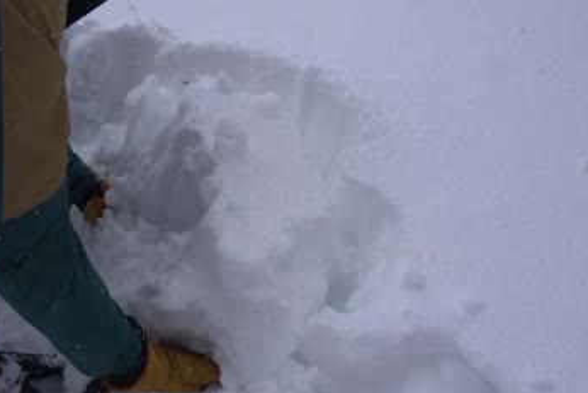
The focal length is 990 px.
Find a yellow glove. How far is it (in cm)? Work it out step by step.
Position in the image: (174, 371)
Opposite edges: (113, 387), (220, 370)
Apparent span = sqrt((220 - 113)**2 + (387 - 370)**2) = 108 px
Physical span ~ 19.3 cm
Distance from the camera = focal length * physical span / apparent span = 990 * 19.3 / 108 = 176.9 cm
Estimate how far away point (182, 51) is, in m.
2.31
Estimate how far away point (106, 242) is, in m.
1.99
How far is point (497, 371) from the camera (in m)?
1.55
